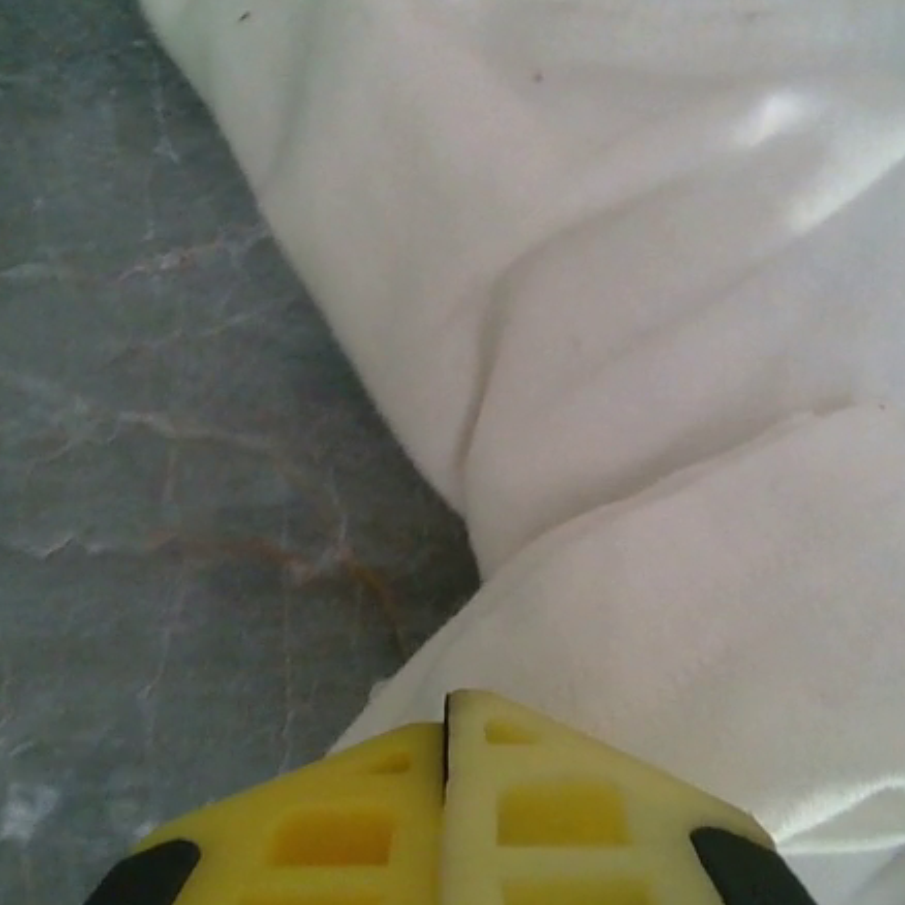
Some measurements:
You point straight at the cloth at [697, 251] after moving 1.4 inches to the right and 1.8 inches up.
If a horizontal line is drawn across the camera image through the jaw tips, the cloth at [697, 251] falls above it.
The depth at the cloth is 4.7 inches.
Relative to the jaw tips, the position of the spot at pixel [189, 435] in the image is higher.
